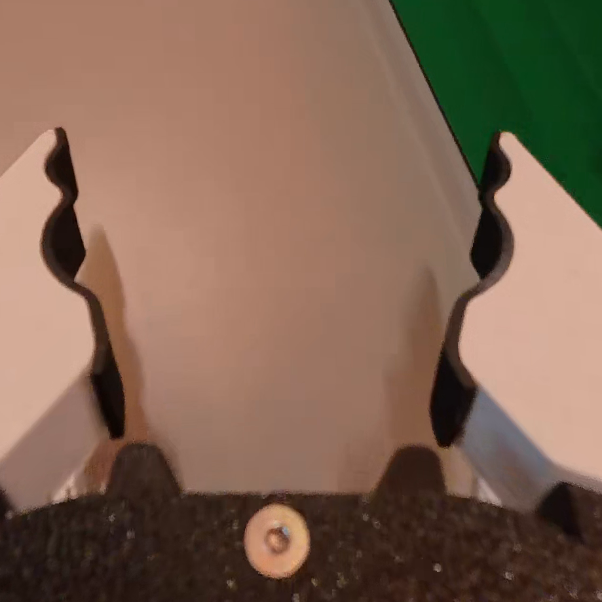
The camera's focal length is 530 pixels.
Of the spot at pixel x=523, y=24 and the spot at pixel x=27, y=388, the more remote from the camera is the spot at pixel x=523, y=24.
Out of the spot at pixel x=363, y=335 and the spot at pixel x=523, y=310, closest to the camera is the spot at pixel x=523, y=310.
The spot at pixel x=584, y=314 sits 8.3 cm from the camera.
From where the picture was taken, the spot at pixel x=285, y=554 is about 6.1 cm away.
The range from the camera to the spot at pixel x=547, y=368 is 7.6 cm.
